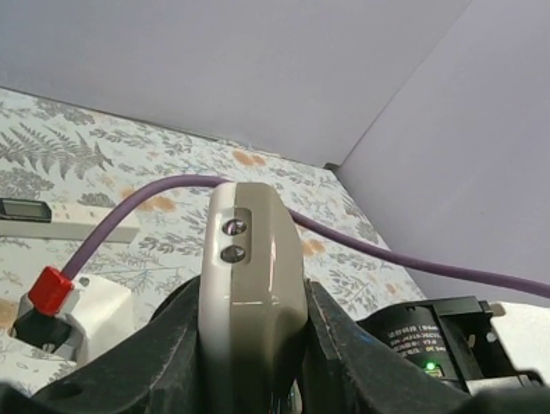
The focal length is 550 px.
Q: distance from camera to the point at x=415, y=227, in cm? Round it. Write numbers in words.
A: one hundred two centimetres
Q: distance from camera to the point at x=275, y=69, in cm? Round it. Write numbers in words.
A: ninety-one centimetres
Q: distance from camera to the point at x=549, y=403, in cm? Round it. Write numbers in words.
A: three centimetres
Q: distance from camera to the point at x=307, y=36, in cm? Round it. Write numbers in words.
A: eighty-nine centimetres
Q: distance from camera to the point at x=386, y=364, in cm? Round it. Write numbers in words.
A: nine centimetres
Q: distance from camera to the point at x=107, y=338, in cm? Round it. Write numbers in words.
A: twenty-eight centimetres
